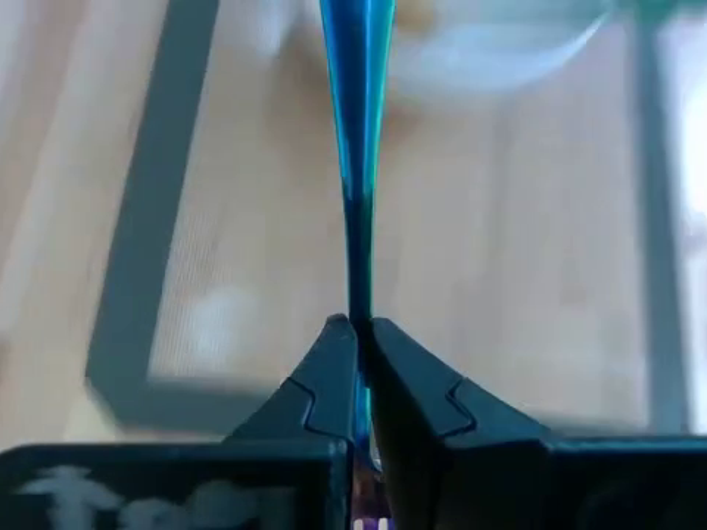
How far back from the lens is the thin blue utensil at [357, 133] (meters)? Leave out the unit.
0.087
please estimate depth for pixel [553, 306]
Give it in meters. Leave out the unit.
0.245
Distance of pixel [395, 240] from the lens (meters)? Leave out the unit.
0.236
